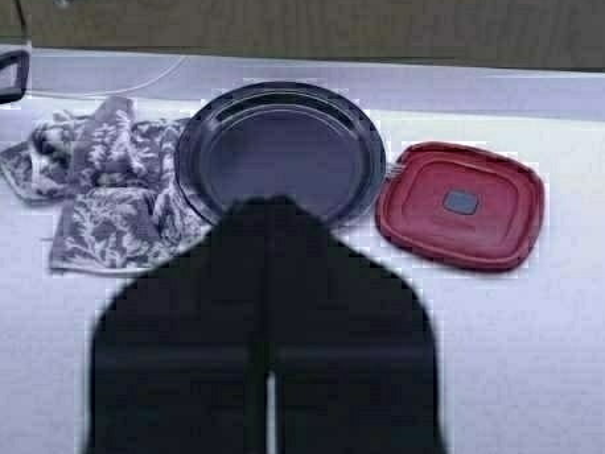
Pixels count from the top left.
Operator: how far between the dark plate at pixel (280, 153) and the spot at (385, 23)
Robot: Around 412 mm, point to point.
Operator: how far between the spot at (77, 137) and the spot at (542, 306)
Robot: Around 475 mm, point to point.
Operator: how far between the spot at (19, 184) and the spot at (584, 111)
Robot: Around 601 mm, point to point.
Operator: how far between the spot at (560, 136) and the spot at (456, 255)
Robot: Around 222 mm, point to point.
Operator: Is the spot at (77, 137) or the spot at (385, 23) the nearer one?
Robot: Pretty sure it's the spot at (385, 23).
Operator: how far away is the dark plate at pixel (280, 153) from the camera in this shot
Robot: 878 mm.
